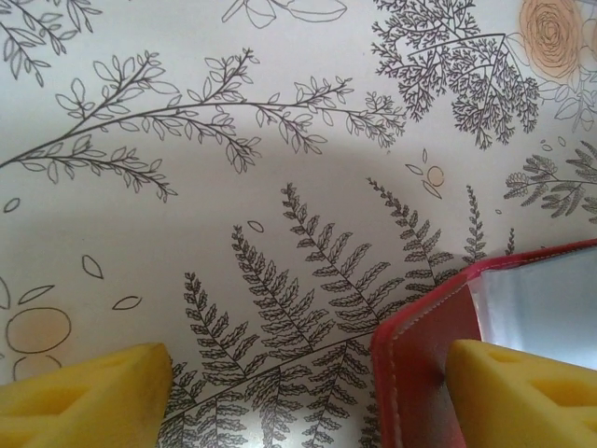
- Between the point at [246, 151] and the point at [70, 206], what's the distance?
Options: 4.7 centimeters | 7.0 centimeters
- 4.7 centimeters
- Is the point at [70, 206] more distant from the camera than 4 centimeters?
Options: Yes | No
- Yes
- Depth reading at the point at [203, 377]?
Options: 41.3 centimeters | 20.2 centimeters | 4.9 centimeters | 9.9 centimeters
- 9.9 centimeters
